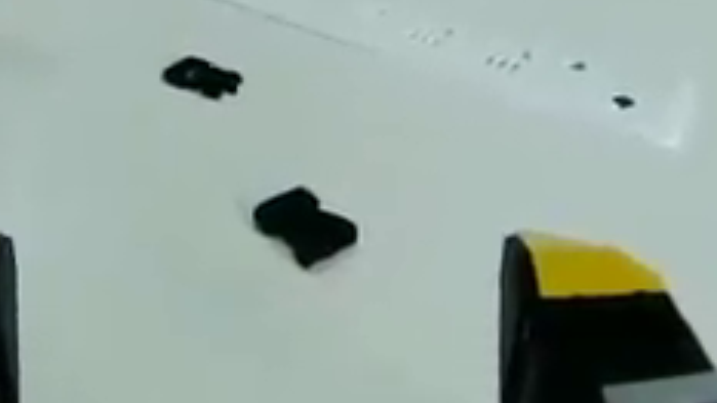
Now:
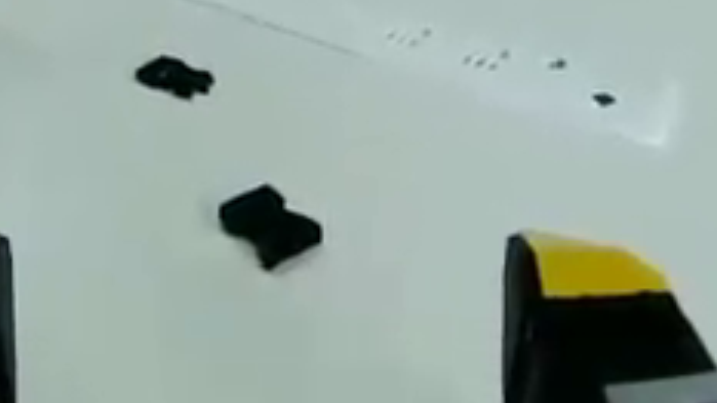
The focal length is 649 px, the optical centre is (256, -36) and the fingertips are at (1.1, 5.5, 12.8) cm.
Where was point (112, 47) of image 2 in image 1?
[132, 47]
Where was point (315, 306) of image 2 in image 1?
[349, 305]
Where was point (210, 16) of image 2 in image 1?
[235, 16]
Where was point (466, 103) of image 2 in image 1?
[492, 104]
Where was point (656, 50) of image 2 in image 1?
[670, 49]
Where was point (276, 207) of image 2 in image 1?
[310, 208]
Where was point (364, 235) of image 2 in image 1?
[398, 234]
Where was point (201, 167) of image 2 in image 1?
[230, 169]
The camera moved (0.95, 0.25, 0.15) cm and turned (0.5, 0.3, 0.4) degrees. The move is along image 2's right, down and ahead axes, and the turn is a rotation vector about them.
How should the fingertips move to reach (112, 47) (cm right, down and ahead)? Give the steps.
Same point in image 1: (132, 47)
Lens distortion: too large to triangulate
Depth ≈ 30.6 cm
Right of the camera = (x − centre x) × depth ÷ focal length = (112 − 256) × 30.6 ÷ 649 = -6.8 cm
Down from the camera = (y − centre y) × depth ÷ focal length = (47 − (-36)) × 30.6 ÷ 649 = 3.9 cm
Offset = (right, down, depth) − fingertips = (-6.8, 3.9, 30.6) − (1.1, 5.5, 12.8) = (-7.9, -1.6, 17.8) cm
Would closing now pinch that exact spot? no
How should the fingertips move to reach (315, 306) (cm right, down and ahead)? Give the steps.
Same point in image 1: (349, 305)
Lens distortion: too large to triangulate
Depth ≈ 15.5 cm
Right of the camera ≈ 1.6 cm
Down from the camera ≈ 9.1 cm
Offset = (right, down, depth) − fingertips = (1.6, 9.1, 15.5) − (1.1, 5.5, 12.8) = (0.5, 3.6, 2.7) cm
Would closing now pinch that exact spot? no
